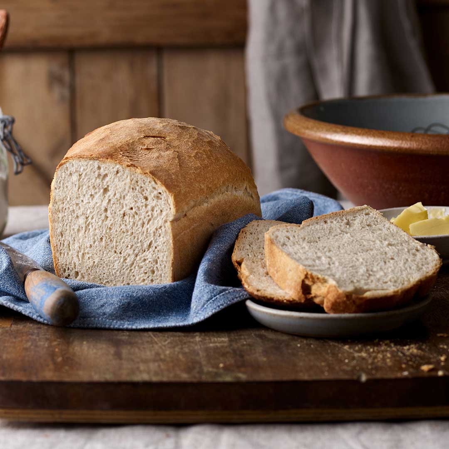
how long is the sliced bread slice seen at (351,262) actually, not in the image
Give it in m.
about 0.14 m

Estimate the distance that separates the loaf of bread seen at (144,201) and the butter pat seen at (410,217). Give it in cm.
about 24 cm

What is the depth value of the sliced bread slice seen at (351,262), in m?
about 0.82 m

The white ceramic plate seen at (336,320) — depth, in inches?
about 30 in

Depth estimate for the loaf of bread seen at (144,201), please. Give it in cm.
about 86 cm

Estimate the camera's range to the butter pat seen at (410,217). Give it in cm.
about 92 cm

